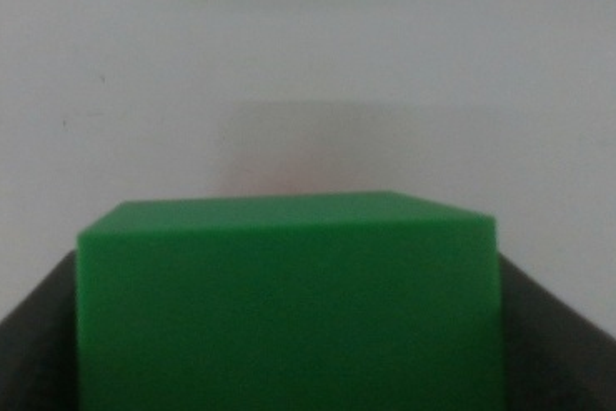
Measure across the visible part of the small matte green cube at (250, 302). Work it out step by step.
Physical size ≈ 5.4 cm
Opposite edges: (79, 302), (498, 302)
Size in pixels = 498 - 79 = 419 px
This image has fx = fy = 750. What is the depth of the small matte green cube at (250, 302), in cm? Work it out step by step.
Distance = focal length × physical size / size in pixels = 750 × 5.4 / 419 = 9.7 cm
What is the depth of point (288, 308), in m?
0.102
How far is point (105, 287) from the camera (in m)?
0.099
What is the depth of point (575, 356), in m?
0.081
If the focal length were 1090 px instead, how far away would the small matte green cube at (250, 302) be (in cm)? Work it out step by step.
Distance = focal length × physical size / size in pixels = 1090 × 5.4 / 419 = 14.0 cm
